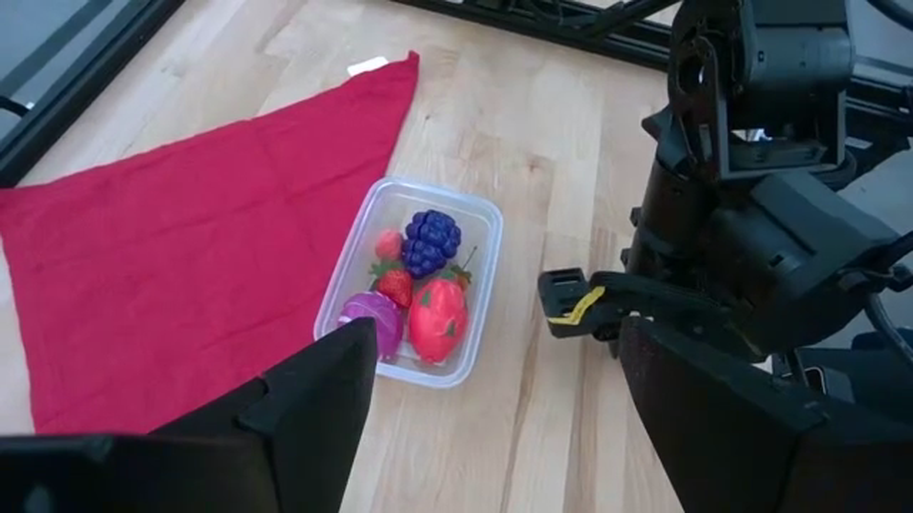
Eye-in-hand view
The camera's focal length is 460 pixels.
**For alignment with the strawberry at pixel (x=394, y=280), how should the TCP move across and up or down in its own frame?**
0.066m left; 0.092m down.

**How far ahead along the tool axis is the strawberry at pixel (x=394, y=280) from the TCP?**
0.262m.

